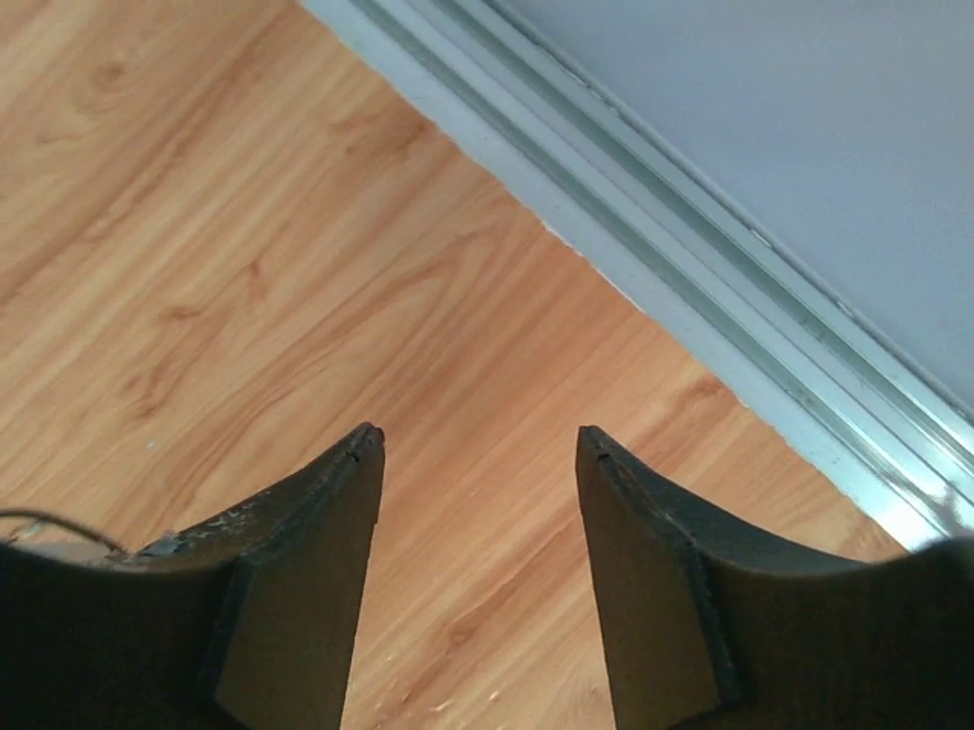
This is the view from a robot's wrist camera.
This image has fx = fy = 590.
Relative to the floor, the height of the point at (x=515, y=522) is 0.0 cm.
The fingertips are 9.6 cm off the floor.
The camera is 24.5 cm above the floor.
